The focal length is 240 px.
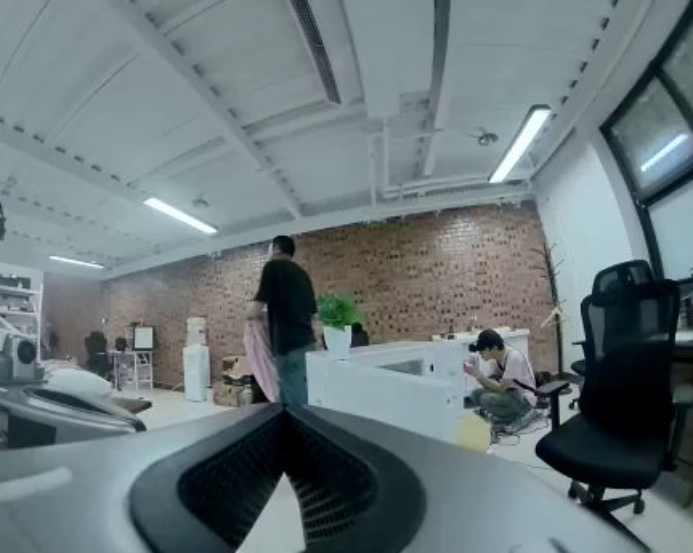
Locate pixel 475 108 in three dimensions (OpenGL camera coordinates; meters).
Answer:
(1.306, 1.606, -2.067)

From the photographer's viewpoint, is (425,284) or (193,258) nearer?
(425,284)

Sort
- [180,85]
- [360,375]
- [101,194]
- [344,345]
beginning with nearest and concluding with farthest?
[360,375]
[344,345]
[180,85]
[101,194]

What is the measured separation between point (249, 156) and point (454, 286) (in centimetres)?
281.1

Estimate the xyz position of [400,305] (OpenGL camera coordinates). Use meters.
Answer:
(0.692, -0.363, -3.136)

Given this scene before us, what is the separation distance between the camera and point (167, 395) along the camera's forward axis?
9.812ft

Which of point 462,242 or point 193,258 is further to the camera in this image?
point 193,258

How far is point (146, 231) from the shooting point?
10.823 feet

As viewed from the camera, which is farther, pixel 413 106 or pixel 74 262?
pixel 74 262

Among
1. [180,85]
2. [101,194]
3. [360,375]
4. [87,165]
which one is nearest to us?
[360,375]

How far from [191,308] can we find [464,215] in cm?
445.8

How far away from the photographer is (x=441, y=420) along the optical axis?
0.970ft

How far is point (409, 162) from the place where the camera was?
291.9cm

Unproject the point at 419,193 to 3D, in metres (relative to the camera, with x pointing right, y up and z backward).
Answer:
(1.017, 1.134, -3.308)

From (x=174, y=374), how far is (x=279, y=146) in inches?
158.63

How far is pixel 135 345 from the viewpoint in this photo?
10.444ft

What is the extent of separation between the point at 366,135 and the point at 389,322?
2.152m

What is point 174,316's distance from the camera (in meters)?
3.588

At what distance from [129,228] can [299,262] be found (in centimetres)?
300.7

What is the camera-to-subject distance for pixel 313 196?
342.5 centimetres

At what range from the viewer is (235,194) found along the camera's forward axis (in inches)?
117.40

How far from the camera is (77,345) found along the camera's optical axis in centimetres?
336.5

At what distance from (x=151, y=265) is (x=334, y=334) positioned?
494.6 centimetres
